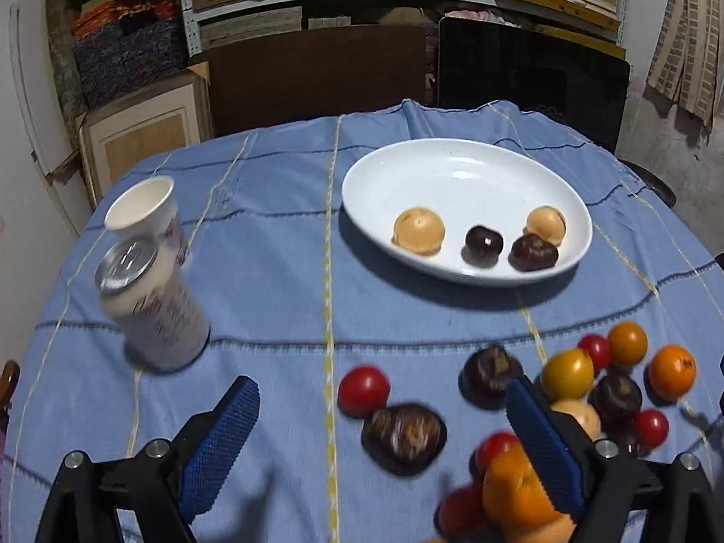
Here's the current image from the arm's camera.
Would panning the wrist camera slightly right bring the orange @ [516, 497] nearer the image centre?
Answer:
yes
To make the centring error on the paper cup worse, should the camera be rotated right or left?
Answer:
right
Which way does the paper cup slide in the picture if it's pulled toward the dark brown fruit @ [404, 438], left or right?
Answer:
right
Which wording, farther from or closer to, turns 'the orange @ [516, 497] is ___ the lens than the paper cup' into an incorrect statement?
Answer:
farther from
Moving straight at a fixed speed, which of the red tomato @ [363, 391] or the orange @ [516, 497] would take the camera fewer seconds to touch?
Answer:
the orange
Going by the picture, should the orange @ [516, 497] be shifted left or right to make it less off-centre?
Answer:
left
